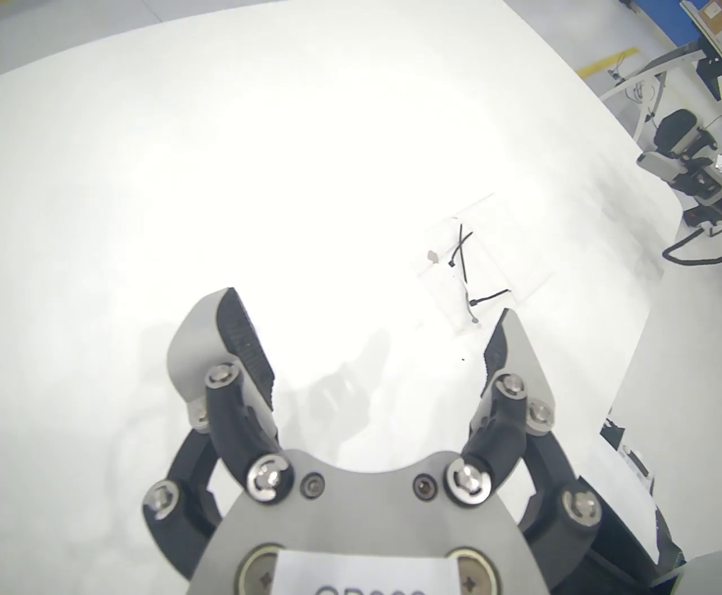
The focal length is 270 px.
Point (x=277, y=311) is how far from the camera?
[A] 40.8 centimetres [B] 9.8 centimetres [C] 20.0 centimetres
[C]
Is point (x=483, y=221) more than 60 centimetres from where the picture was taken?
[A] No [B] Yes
[A]
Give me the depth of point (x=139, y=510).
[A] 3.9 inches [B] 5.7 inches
[B]
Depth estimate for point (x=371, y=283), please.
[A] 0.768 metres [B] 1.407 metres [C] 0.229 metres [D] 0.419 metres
[C]
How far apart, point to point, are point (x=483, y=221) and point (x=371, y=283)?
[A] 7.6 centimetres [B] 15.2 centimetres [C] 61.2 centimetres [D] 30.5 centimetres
[B]
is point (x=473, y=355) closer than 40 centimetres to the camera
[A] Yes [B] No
[A]
